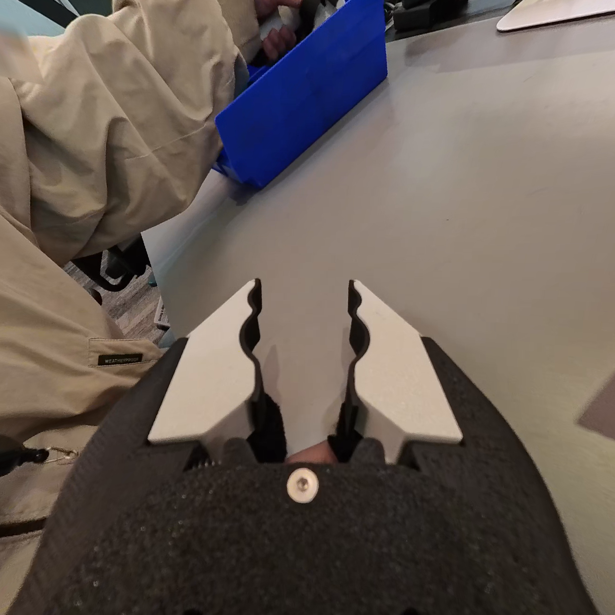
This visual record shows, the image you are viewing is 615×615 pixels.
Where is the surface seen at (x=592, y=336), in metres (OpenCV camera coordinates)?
(0.139, 0.014, 0.126)

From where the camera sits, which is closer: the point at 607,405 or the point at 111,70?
the point at 607,405

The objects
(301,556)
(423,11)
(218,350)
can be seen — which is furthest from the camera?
(423,11)

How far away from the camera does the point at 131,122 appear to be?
0.947 feet

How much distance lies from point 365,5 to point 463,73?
14.8 centimetres

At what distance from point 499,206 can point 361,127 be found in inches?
9.48

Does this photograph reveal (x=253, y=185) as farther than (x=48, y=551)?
Yes

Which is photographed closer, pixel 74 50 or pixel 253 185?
pixel 74 50

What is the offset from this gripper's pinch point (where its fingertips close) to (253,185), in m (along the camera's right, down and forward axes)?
(-0.078, -0.163, 0.227)

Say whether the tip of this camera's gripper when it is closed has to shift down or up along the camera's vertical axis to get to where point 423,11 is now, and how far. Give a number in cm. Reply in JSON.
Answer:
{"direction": "up", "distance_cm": 45.5}

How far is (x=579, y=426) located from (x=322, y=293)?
0.536 feet

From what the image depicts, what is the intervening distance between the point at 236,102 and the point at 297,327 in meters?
0.27

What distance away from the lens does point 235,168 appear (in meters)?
0.34

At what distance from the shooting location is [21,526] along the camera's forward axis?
17.1 centimetres

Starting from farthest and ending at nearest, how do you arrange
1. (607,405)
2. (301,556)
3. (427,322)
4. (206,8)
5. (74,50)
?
1. (206,8)
2. (74,50)
3. (427,322)
4. (607,405)
5. (301,556)

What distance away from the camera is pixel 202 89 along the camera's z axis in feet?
1.03

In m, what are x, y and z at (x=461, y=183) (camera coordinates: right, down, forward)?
(0.129, -0.104, 0.216)

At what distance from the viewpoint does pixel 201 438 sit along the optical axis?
62mm

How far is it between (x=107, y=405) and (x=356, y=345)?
0.26 m

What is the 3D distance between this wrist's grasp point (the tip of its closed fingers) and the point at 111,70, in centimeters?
33.3

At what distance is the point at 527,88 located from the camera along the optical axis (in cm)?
24.3

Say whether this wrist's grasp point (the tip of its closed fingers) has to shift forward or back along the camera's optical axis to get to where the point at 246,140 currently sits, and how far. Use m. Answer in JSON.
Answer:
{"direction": "forward", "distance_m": 0.172}

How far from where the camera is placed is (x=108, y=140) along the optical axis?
28.3 centimetres

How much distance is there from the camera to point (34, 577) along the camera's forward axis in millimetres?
42

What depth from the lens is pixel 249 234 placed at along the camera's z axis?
32.6cm

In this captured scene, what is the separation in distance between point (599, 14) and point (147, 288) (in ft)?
7.46

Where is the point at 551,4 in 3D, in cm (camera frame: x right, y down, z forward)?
(27.7, -34.5, 29.3)
